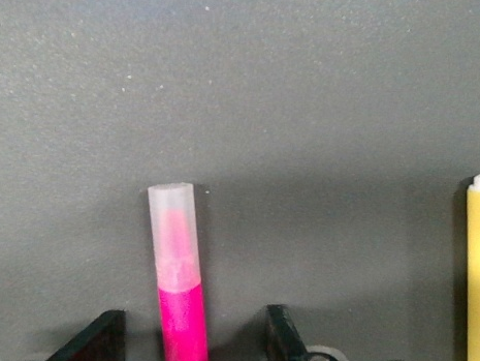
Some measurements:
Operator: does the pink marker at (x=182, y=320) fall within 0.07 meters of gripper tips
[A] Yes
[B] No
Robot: [A] Yes
